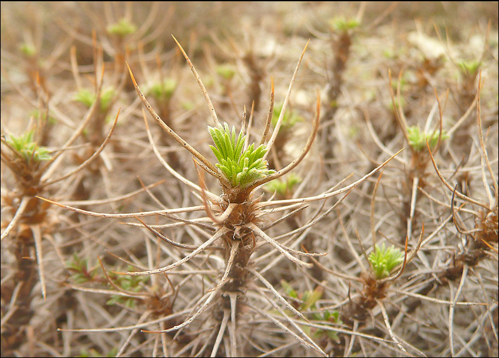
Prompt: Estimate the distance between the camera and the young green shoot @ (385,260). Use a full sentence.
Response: The young green shoot @ (385,260) sits 14.4 cm from the camera.

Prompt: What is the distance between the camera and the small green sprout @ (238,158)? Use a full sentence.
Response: The z-distance from the camera to the small green sprout @ (238,158) is 12.2 cm.

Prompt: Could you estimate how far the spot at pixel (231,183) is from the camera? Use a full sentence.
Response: Relative to the camera, the spot at pixel (231,183) sits at a depth of 12.1 cm.

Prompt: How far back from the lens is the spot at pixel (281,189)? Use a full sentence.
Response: The distance from the camera to the spot at pixel (281,189) is 17.8 cm.

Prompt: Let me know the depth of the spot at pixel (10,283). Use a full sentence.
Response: From the look of it, the spot at pixel (10,283) is 17.5 cm from the camera.

